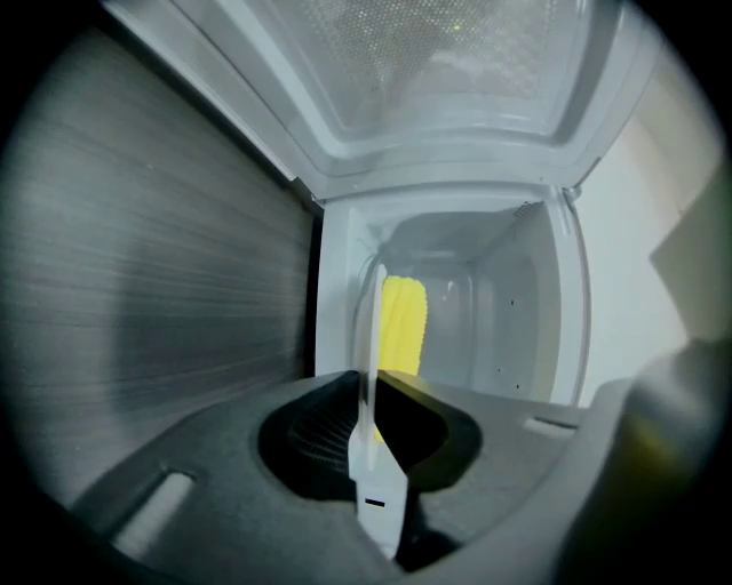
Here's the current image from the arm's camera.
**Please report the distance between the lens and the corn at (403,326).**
13.6 cm

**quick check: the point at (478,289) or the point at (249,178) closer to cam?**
The point at (249,178)

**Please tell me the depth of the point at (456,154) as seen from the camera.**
9.1 cm

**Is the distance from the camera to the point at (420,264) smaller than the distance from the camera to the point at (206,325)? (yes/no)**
No

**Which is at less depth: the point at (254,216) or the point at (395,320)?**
The point at (254,216)

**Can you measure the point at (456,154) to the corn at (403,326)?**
13.3 cm

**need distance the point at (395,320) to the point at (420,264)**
26.4 cm

